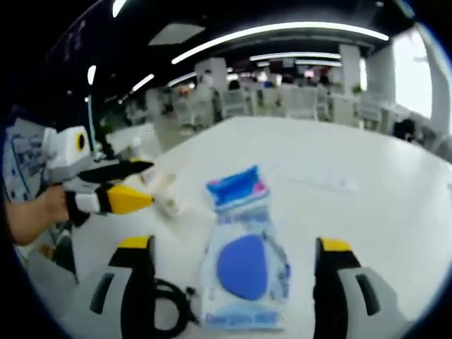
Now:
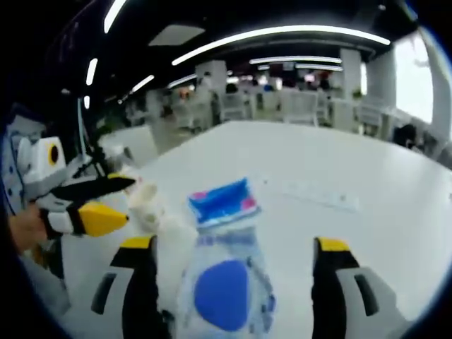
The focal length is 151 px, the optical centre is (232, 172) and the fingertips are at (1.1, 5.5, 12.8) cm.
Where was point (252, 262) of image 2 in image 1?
[267, 235]
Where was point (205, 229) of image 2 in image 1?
[222, 211]
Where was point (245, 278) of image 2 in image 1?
[262, 251]
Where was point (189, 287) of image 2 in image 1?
[212, 261]
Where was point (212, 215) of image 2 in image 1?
[229, 198]
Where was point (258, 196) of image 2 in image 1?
[267, 181]
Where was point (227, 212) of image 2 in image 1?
[241, 196]
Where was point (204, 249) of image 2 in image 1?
[224, 227]
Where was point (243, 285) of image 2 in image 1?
[261, 256]
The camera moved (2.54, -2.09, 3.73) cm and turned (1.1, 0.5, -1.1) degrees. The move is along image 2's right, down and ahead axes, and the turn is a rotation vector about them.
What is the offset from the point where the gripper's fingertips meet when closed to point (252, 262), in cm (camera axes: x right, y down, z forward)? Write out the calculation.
In image 1: (267, 235)
Lens distortion: too large to triangulate
Estimated depth ≈ 19.1 cm
Right of the camera ≈ 2.9 cm
Down from the camera ≈ 13.2 cm
From the fingertips = (right, down, depth) − fingertips = (2.9, 13.2, 19.1) − (1.1, 5.5, 12.8) = (1.8, 7.7, 6.3) cm
Between the fingers? no
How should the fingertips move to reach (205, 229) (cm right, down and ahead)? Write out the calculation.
In image 1: (222, 211)
Lens distortion: too large to triangulate
Estimated depth ≈ 26.1 cm
Right of the camera ≈ -5.1 cm
Down from the camera ≈ 10.5 cm
From the fingertips = (right, down, depth) − fingertips = (-5.1, 10.5, 26.1) − (1.1, 5.5, 12.8) = (-6.2, 5.0, 13.3) cm
Between the fingers? no
